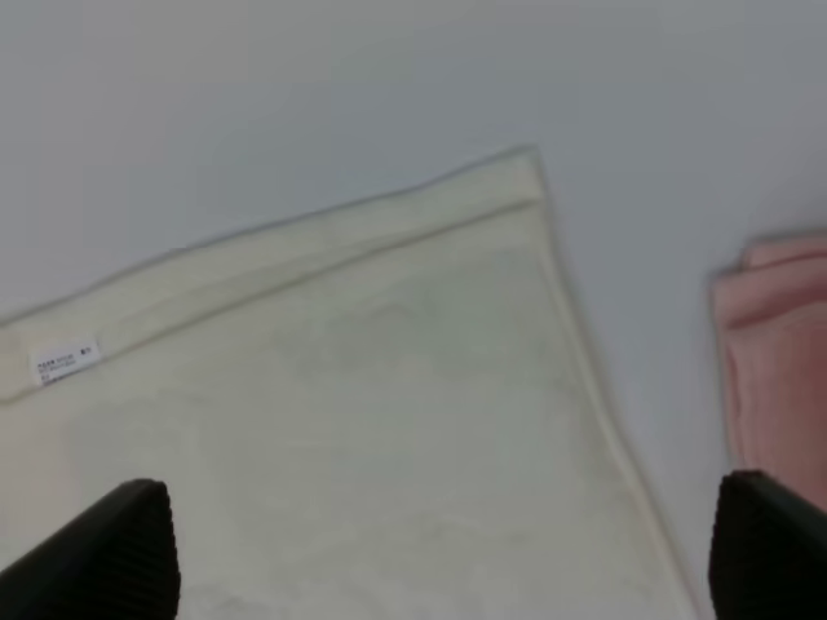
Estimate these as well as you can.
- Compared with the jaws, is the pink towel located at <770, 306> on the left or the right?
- Right, judging by the image.
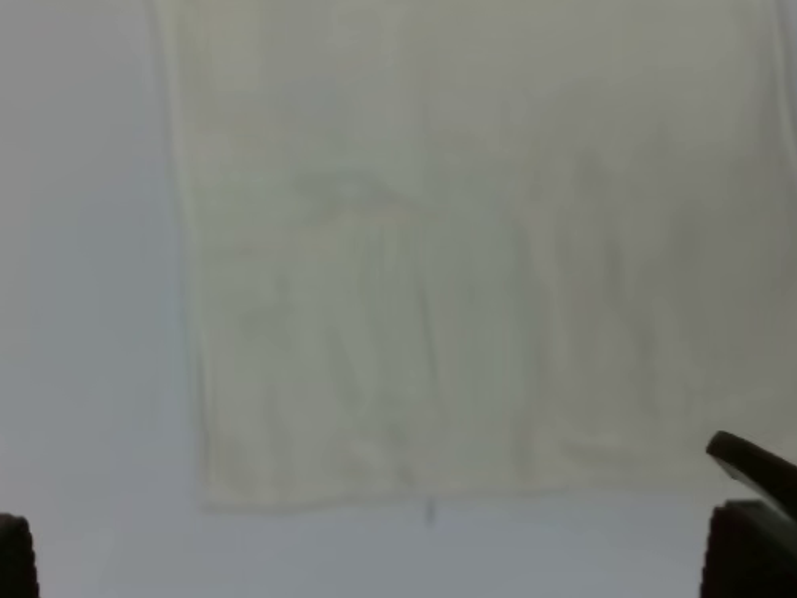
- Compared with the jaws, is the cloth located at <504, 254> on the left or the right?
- Right, judging by the image.
